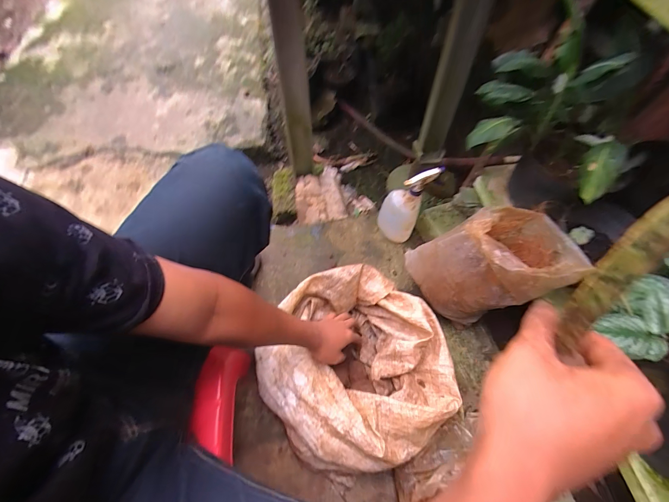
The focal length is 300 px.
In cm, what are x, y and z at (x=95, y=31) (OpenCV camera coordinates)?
(-109.0, -100.1, 137.5)

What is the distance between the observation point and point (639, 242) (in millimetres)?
159

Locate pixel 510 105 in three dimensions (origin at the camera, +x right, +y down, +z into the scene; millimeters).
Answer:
(355, -295, 610)

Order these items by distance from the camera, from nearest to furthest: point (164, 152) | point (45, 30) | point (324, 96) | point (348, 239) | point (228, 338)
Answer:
point (228, 338), point (348, 239), point (164, 152), point (324, 96), point (45, 30)

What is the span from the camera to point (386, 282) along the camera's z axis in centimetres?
71.8

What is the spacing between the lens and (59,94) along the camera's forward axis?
1132 mm

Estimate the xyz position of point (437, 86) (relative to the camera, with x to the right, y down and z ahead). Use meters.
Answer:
(0.282, -0.452, 0.827)

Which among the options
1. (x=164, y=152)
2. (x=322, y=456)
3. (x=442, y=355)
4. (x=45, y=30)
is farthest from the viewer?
(x=45, y=30)

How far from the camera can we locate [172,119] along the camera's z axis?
112.9 cm

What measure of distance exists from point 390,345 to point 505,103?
55.3 cm

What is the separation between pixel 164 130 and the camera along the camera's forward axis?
1130mm

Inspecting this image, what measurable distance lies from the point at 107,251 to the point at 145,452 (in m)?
0.250

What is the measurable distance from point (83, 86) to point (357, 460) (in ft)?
5.034

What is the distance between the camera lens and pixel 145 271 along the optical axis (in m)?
0.291

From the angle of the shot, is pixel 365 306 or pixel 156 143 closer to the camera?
pixel 365 306

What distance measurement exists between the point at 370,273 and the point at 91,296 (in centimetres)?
52.7

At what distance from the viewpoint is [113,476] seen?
31.4 cm

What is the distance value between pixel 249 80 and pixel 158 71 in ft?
1.252

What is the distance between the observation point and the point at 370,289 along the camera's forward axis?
703 mm

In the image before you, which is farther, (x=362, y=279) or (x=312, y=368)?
(x=362, y=279)

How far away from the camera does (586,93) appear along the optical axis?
546 mm

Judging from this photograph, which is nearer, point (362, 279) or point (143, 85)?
point (362, 279)

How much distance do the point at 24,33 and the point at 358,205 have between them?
1.803 m
